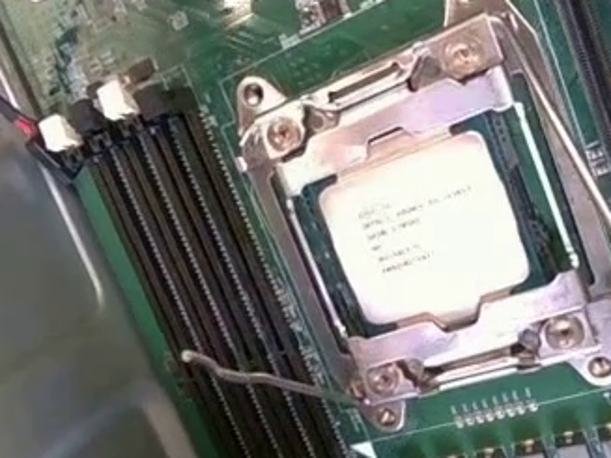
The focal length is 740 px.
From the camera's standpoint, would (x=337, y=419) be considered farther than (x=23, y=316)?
Yes

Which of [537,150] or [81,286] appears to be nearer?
[537,150]

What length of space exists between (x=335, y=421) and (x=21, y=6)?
0.150 meters

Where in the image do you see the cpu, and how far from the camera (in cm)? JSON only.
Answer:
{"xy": [426, 236], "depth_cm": 18.4}

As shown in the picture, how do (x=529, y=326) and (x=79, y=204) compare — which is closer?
(x=529, y=326)

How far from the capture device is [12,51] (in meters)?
0.215

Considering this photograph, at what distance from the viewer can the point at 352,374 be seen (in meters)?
0.204

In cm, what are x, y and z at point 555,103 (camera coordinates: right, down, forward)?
(5.6, -2.8, 17.7)

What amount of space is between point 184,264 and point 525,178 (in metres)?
0.093

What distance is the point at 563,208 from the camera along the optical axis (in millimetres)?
178

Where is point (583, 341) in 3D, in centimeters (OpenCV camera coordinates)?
(6.6, 2.7, 18.3)

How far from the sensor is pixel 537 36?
0.175 metres

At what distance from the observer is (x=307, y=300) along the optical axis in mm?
205

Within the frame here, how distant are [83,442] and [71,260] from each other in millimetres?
53

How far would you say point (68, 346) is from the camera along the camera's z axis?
194mm

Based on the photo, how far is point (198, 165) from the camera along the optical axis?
0.657ft

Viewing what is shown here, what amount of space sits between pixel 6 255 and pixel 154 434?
0.073 m

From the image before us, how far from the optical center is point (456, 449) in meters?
0.203
